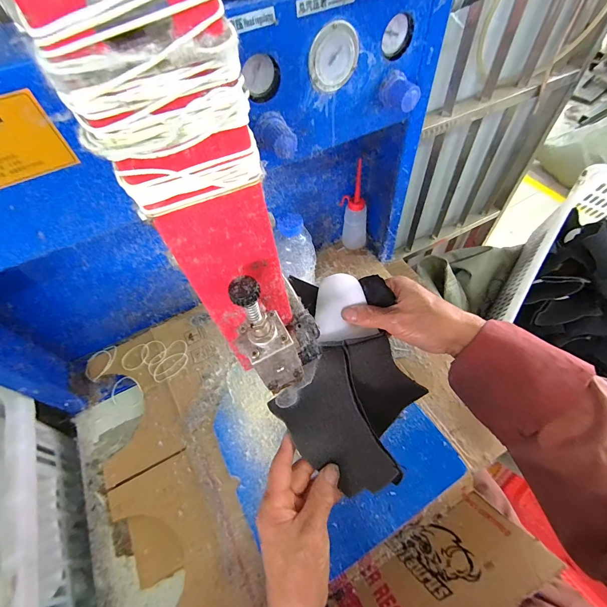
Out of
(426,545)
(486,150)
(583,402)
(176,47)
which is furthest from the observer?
(486,150)

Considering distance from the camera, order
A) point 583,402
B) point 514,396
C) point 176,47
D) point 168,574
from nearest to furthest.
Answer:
point 176,47
point 583,402
point 514,396
point 168,574

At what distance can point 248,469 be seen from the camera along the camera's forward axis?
0.468 m

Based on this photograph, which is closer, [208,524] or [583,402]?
[583,402]

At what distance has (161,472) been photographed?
0.482m

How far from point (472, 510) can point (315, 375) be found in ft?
1.216

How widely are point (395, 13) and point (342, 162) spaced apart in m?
0.248

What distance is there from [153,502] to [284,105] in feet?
1.813

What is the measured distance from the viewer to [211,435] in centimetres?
50.3

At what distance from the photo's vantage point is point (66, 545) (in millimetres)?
457

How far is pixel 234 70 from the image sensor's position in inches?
4.89

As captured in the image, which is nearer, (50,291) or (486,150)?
(50,291)

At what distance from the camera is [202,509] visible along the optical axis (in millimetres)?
451

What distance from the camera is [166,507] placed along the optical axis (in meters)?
0.455

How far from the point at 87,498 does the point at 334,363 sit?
0.447 m

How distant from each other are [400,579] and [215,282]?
19.72 inches

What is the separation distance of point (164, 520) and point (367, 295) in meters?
0.425

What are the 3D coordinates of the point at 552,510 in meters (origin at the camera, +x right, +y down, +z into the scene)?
(0.238, 0.199, 0.302)

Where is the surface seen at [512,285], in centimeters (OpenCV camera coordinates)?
(48.7, -4.3, 73.5)

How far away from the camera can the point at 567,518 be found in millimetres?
289

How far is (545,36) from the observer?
612mm

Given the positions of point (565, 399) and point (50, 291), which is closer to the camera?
point (565, 399)

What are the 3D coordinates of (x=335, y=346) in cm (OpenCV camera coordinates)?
(3.5, 4.7, 34.6)
